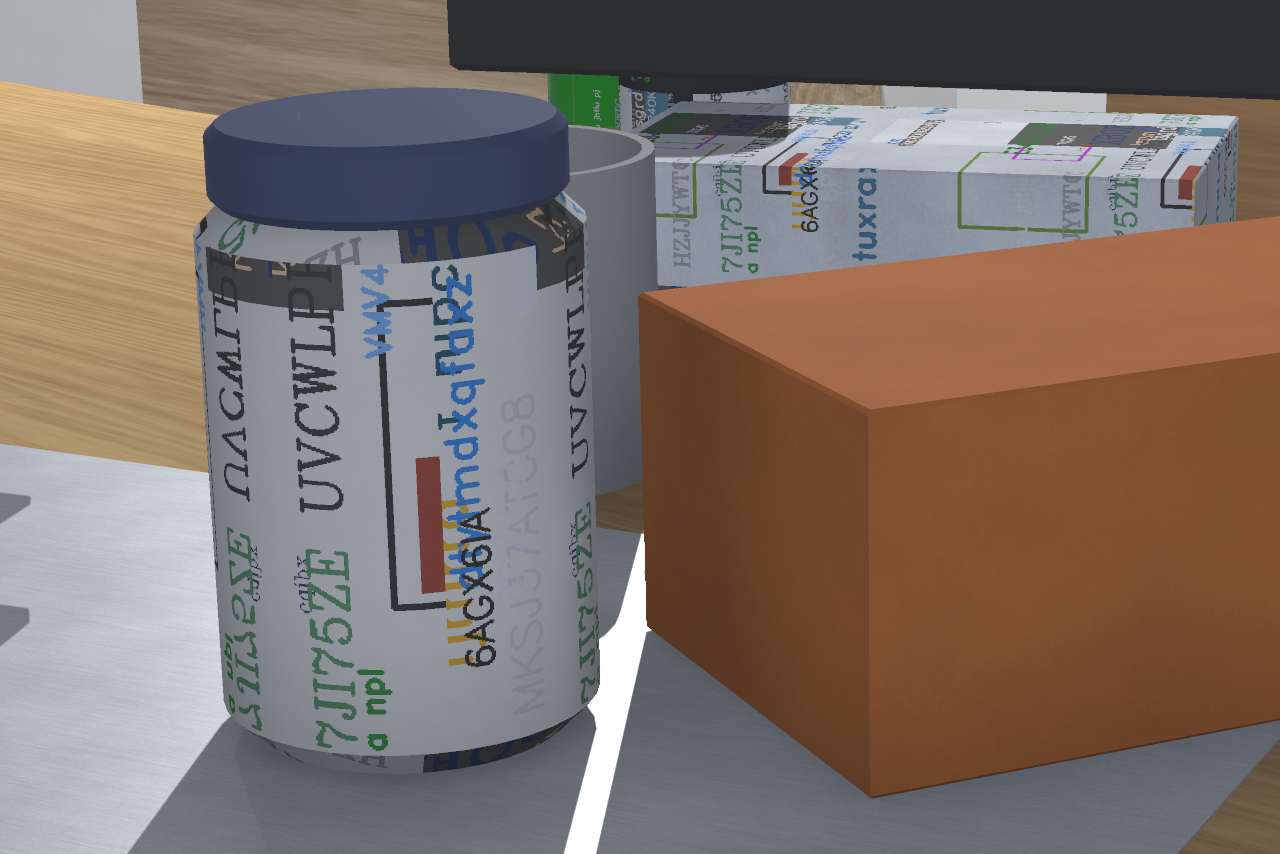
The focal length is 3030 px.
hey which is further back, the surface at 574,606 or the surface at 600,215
surface at 600,215
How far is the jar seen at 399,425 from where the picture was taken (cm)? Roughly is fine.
54
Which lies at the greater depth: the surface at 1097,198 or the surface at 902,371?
surface at 1097,198
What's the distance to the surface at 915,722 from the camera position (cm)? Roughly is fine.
54
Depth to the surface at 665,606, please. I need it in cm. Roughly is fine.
62
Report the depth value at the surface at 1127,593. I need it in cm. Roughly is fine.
56
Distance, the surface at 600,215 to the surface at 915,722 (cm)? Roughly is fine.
21
